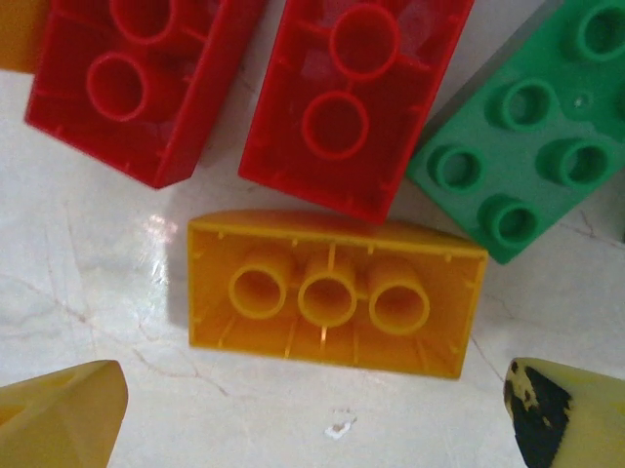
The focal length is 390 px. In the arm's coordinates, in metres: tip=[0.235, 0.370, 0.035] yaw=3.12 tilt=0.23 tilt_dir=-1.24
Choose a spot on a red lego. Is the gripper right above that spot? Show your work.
Red lego: at (354, 75)
Spot straight below the gripper: (319, 334)
Gap right in the picture: about 0.010 m
Gap up in the picture: about 0.068 m
Picture right, in the arm's axes = (cos(yaw), sin(yaw)) = (cos(3.12), sin(3.12)) = (-1.000, 0.022)
Picture up, in the arm's axes = (-sin(yaw), cos(yaw)) = (-0.022, -1.000)
Move = gap right * picture right + gap up * picture up = 0.010 * (-1.000, 0.022) + 0.068 * (-0.022, -1.000) = (-0.011, -0.068) m
Target = tip + move = (0.235, 0.370) + (-0.011, -0.068) = (0.224, 0.302) m
Distance to move = sqrt((-0.011)^2 + (-0.068)^2) = 0.069 m
Lined up (within 0.02 m)? 0.069 >= 0.02, so no
